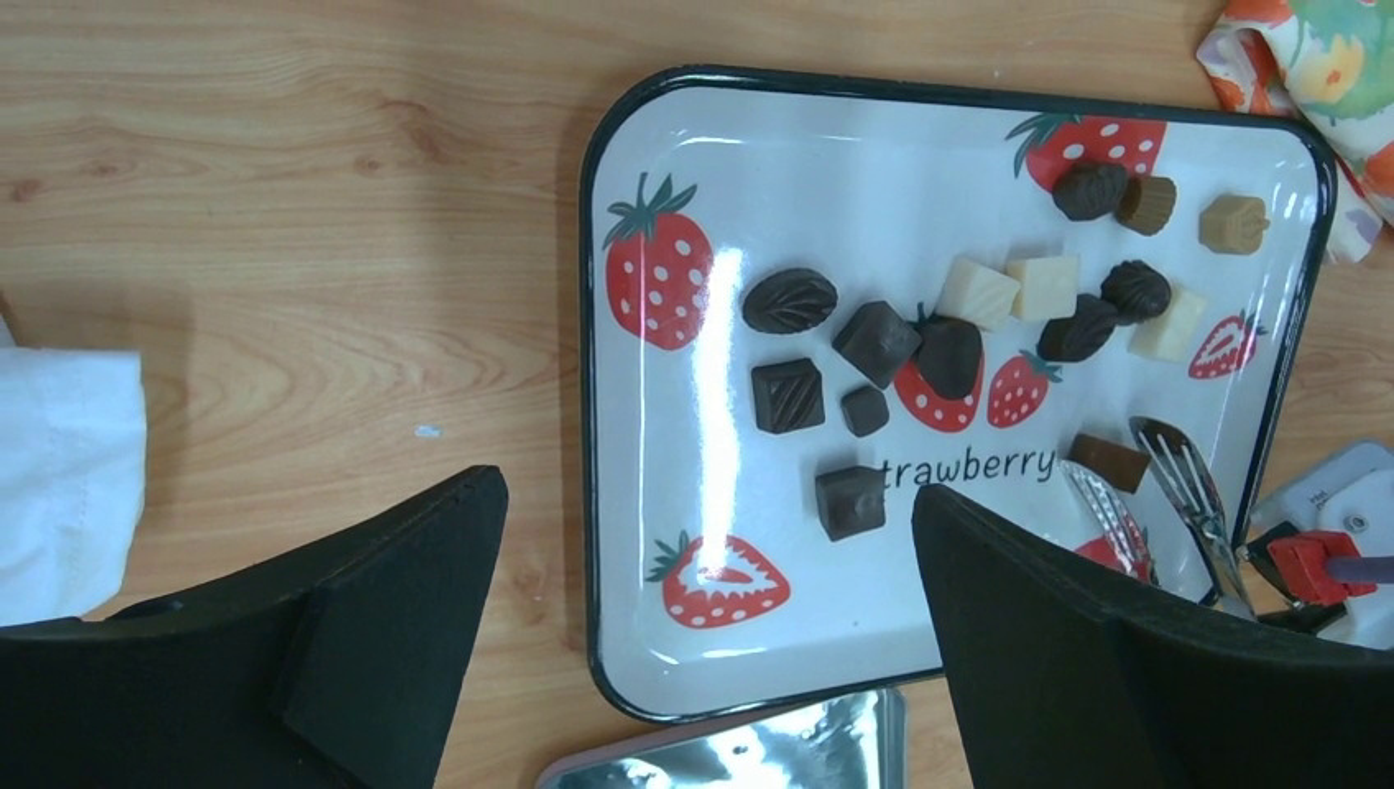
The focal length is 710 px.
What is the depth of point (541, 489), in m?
0.282
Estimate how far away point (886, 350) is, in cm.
28.1
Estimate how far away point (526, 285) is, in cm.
25.9
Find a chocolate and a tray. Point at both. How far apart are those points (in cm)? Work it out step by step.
Chocolate: at (791, 303), depth ≈ 27.2 cm
Tray: at (853, 176), depth ≈ 27.5 cm
Offset in the image plane ≈ 5.6 cm
Depth offset = 27.5 − 27.2 = 0.3 cm
Total distance = √(offset in the image plane² + depth offset²) = √(5.6² + 0.3²) = 5.6 cm
